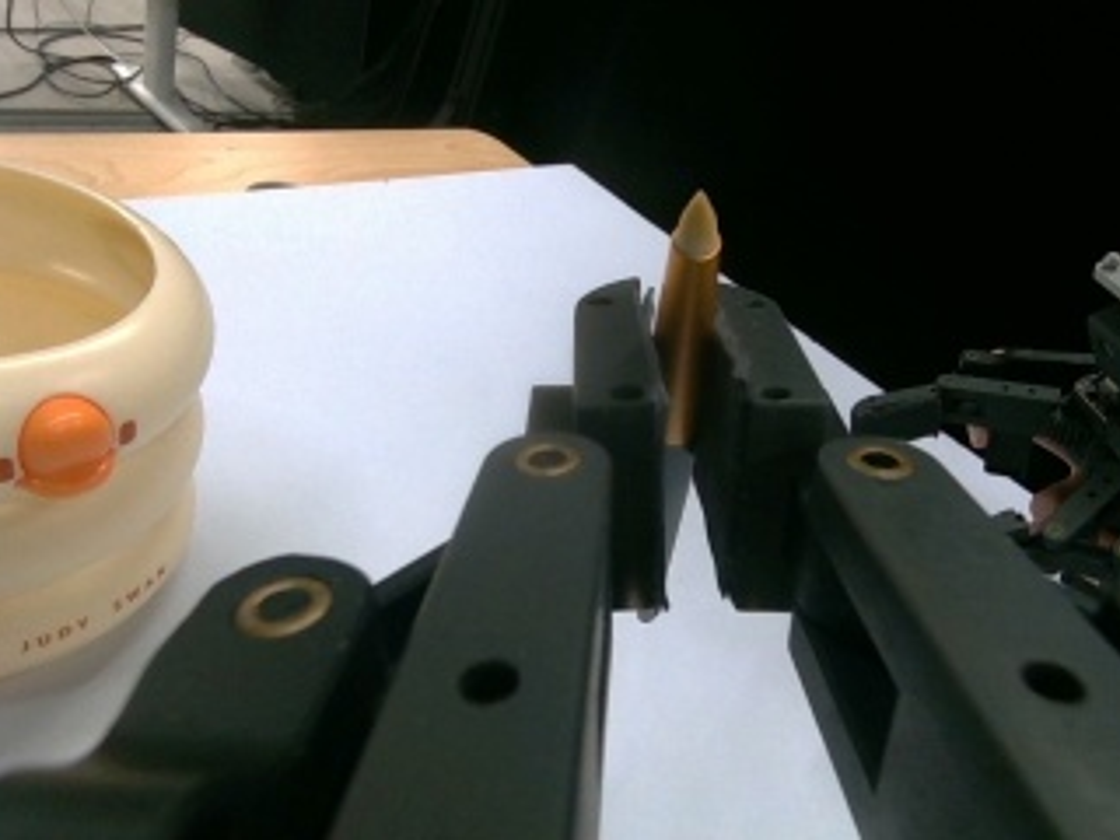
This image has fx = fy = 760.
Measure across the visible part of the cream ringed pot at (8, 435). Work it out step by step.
True size ≈ 12.3 cm
Edge pixels: (48, 663), (49, 176)
Size in pixels = √((49 - 48)² + (663 - 176)²) = 487 px
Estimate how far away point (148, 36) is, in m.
1.66
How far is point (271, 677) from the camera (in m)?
0.05
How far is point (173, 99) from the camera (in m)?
1.73
